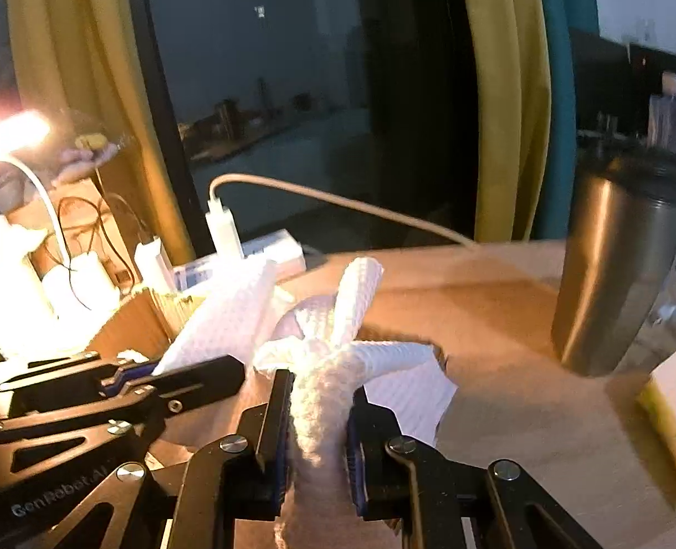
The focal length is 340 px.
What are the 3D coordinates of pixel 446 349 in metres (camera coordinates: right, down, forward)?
(0.089, 0.060, 0.264)

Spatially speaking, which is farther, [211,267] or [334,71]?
[334,71]

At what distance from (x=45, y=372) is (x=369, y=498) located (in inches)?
5.80

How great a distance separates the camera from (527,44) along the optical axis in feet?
1.808

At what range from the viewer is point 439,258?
1.229 ft

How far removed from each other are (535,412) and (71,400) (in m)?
0.276

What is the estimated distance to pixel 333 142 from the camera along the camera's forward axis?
0.779 m

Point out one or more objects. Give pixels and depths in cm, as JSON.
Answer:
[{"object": "tabletop", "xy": [513, 370], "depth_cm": 23.3}]

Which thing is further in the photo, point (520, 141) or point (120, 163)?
point (520, 141)

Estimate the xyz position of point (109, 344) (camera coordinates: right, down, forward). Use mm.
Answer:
(-196, 59, 242)

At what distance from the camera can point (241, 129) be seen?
2.238 feet

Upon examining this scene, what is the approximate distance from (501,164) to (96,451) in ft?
2.688

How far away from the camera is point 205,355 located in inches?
5.39

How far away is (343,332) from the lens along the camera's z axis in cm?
12.8

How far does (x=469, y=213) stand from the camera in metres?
0.902

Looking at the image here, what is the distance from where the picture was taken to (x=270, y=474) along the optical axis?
6.9cm

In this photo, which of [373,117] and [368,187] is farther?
[368,187]

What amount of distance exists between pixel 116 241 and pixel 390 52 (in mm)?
714
